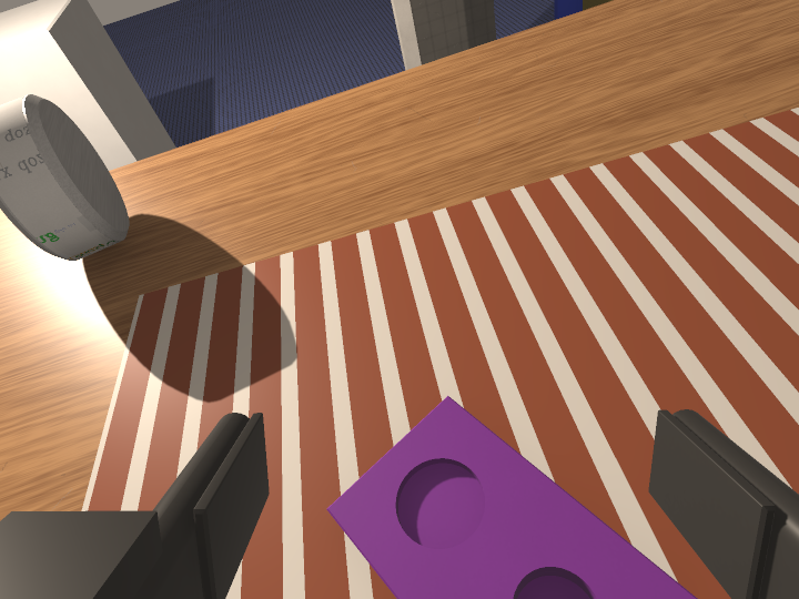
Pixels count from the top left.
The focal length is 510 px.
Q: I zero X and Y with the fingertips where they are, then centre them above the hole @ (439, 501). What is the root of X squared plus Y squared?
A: roughly 2.0 cm
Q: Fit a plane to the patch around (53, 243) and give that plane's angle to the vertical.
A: roughly 17 degrees
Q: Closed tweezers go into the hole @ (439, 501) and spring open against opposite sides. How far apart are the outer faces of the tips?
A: roughly 2.7 cm
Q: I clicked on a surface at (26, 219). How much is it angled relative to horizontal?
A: roughly 83 degrees
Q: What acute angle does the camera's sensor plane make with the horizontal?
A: roughly 44 degrees
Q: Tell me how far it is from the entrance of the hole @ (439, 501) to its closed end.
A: roughly 0.4 cm
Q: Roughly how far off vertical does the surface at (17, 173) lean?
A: roughly 35 degrees
